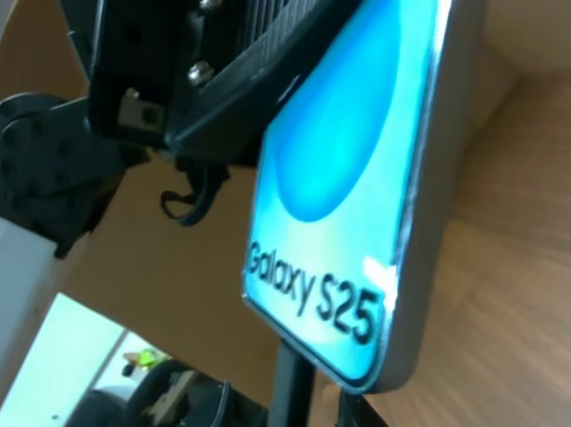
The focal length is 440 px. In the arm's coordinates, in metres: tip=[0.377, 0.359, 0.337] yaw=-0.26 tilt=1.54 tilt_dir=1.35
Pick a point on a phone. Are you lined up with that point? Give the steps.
Phone: at (362, 145)
Where the gripper would land, going straight down: (282, 406)
Error right in the image: about 0.052 m
Error up in the image: about 0.002 m
Image right, in the arm's axes = (cos(yaw), sin(yaw)) = (cos(-0.26), sin(-0.26)) = (0.966, -0.257)
Image up, in the arm's axes = (-sin(yaw), cos(yaw)) = (0.257, 0.966)
Move = error right * image right + error up * image up = 0.052 * (0.966, -0.257) + 0.002 * (0.257, 0.966) = (0.051, -0.011) m
New position = tip + move = (0.377, 0.359) + (0.051, -0.011) = (0.428, 0.348) m
Length of the move = sqrt(0.051^2 + (-0.011)^2) = 0.052 m
Lined up (within 0.02 m)? 0.052 >= 0.02, so no
